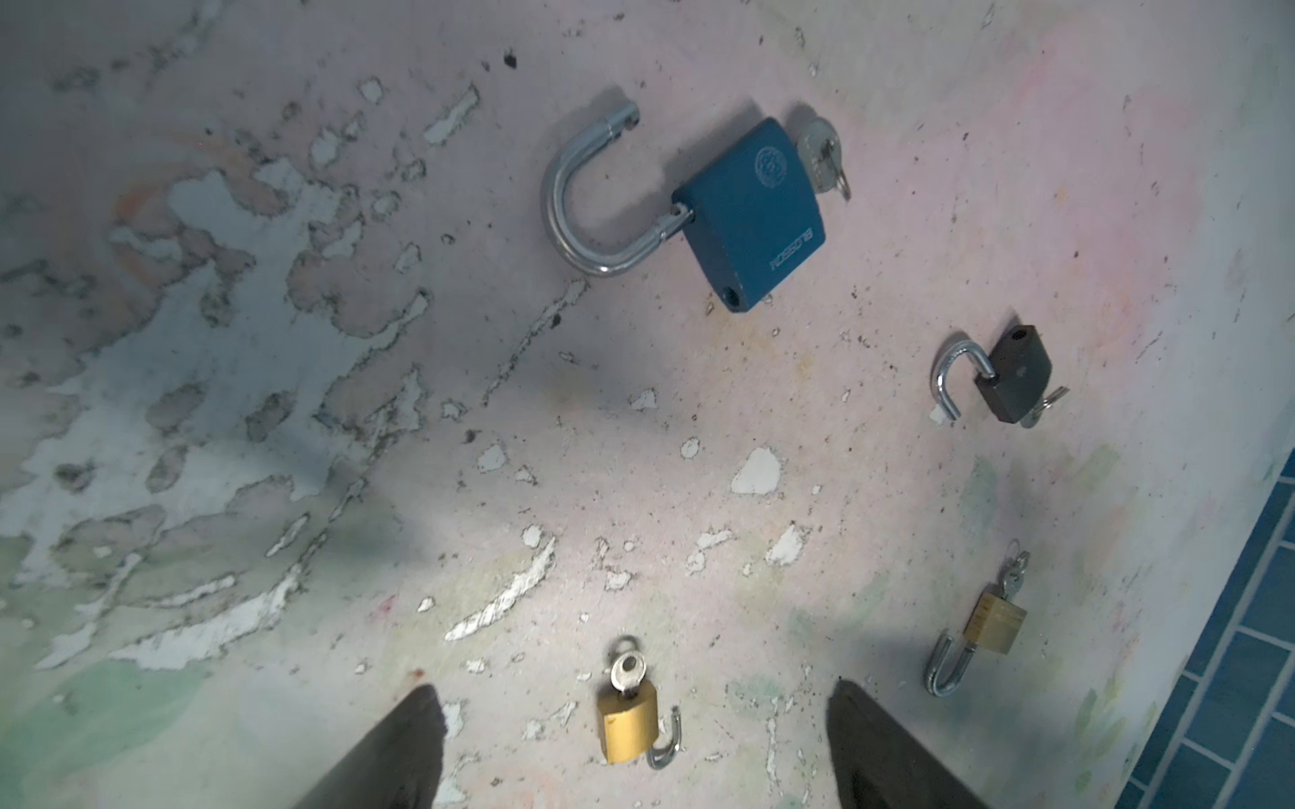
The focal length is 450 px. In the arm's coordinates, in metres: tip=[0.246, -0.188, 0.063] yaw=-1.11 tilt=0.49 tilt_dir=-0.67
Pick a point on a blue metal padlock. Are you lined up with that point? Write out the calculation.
Blue metal padlock: pixel (753, 218)
Spot straight below the gripper: (549, 573)
Offset right in the picture: about 0.059 m
Offset up in the picture: about 0.097 m
Picture right, in the arm's axes = (cos(yaw), sin(yaw)) = (cos(-1.11), sin(-1.11)) = (0.445, -0.896)
Picture up, in the arm's axes = (-sin(yaw), cos(yaw)) = (0.896, 0.445)
Move = offset right * picture right + offset up * picture up = 0.059 * (0.445, -0.896) + 0.097 * (0.896, 0.445) = (0.113, -0.010) m
Goal = tip + move = (0.246, -0.188) + (0.113, -0.010) = (0.359, -0.198) m
Length of the move = sqrt(0.113^2 + (-0.010)^2) = 0.113 m
Lined up (within 0.02 m)? 0.113 >= 0.02, so no
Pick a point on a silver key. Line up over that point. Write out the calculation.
Silver key: pixel (817, 150)
Spot straight below the gripper: (549, 573)
Offset right in the picture: about 0.093 m
Offset up in the picture: about 0.120 m
Picture right, in the arm's axes = (cos(yaw), sin(yaw)) = (cos(-1.11), sin(-1.11)) = (0.445, -0.896)
Picture up, in the arm's axes = (-sin(yaw), cos(yaw)) = (0.896, 0.445)
Move = offset right * picture right + offset up * picture up = 0.093 * (0.445, -0.896) + 0.120 * (0.896, 0.445) = (0.149, -0.030) m
Goal = tip + move = (0.246, -0.188) + (0.149, -0.030) = (0.395, -0.218) m
Length of the move = sqrt(0.149^2 + (-0.030)^2) = 0.152 m
Lined up before the move (within 0.02 m)? 0.152 >= 0.02, so no
